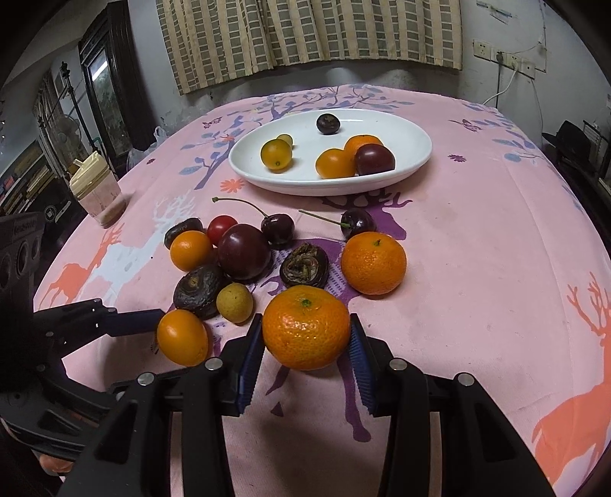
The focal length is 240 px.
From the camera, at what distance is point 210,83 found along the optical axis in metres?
0.879

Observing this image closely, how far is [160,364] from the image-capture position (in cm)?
13.8

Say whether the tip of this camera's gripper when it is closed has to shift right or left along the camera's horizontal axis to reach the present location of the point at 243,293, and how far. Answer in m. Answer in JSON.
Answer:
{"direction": "left", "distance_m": 0.043}

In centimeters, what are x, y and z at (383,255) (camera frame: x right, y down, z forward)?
(4.6, -0.3, 13.6)

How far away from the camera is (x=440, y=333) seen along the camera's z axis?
12.5 centimetres

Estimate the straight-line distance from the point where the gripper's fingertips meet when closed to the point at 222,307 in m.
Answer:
0.059

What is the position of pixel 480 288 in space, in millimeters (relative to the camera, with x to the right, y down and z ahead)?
(125, 20, 135)

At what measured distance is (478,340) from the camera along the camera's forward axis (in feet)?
0.373

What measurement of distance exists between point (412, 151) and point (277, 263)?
21.4 centimetres

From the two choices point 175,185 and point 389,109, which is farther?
point 389,109

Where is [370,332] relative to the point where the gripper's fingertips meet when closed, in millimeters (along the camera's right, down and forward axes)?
(38, 8, 8)

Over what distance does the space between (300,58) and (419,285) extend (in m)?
0.991

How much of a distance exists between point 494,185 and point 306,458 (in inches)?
12.27

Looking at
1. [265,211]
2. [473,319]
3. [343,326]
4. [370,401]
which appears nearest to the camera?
[370,401]

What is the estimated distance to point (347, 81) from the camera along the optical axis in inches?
32.54

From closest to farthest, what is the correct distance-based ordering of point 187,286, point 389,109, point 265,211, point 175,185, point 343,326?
point 343,326, point 187,286, point 265,211, point 175,185, point 389,109

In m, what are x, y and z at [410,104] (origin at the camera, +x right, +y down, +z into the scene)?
(0.238, -0.357, 0.414)

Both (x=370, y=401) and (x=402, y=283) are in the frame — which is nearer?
(x=370, y=401)

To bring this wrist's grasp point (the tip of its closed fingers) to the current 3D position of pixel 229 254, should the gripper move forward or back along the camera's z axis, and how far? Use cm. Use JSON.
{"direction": "forward", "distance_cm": 3.2}

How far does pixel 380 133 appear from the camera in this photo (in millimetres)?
300

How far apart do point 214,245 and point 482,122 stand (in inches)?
21.86

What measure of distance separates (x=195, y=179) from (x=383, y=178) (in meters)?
0.271

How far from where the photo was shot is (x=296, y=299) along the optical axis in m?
0.107

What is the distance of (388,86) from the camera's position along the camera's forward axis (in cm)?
78.7

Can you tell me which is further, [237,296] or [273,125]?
[273,125]

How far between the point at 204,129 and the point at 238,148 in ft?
1.069

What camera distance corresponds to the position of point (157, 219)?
0.265 meters
